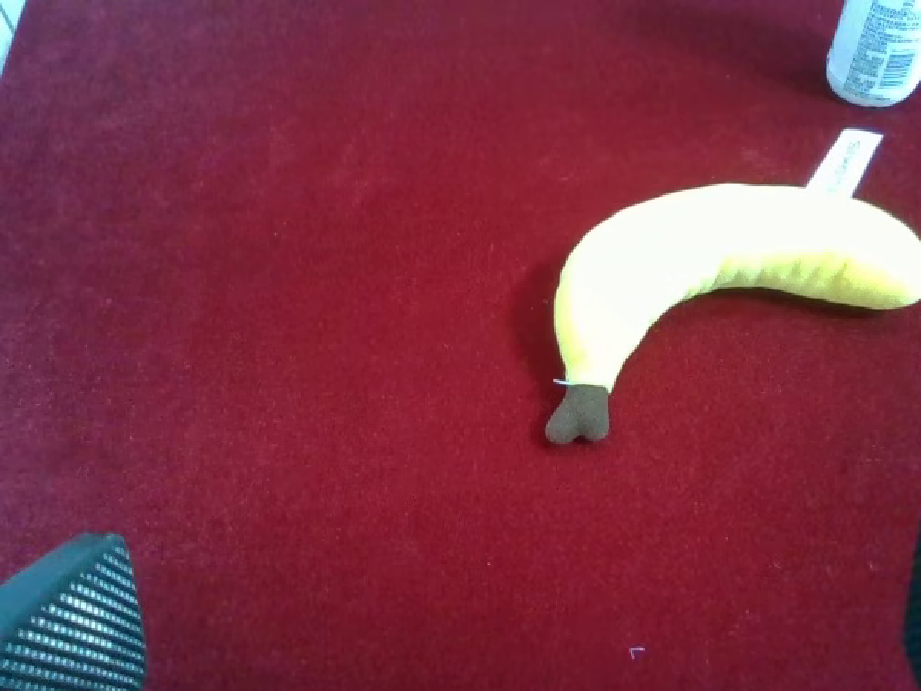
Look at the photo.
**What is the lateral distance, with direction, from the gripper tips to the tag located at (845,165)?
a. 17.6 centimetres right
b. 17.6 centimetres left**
a. 17.6 centimetres right

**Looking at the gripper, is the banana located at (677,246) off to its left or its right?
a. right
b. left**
a. right

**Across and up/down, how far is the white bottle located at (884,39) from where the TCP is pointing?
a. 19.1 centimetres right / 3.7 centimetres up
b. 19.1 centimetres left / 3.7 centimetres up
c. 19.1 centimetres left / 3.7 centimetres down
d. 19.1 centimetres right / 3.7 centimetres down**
a. 19.1 centimetres right / 3.7 centimetres up

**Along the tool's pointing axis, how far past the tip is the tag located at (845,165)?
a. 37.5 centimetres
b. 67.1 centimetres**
a. 37.5 centimetres

